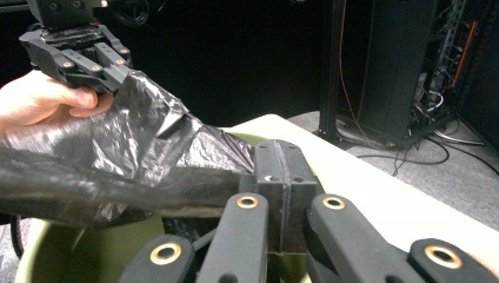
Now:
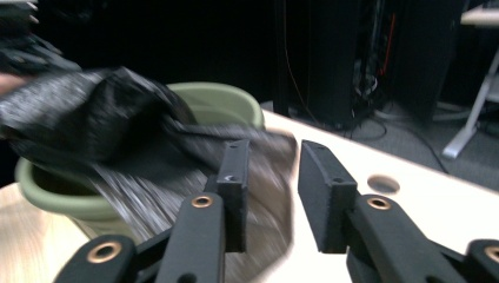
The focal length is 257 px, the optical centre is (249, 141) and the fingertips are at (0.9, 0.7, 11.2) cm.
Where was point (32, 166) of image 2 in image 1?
[44, 239]
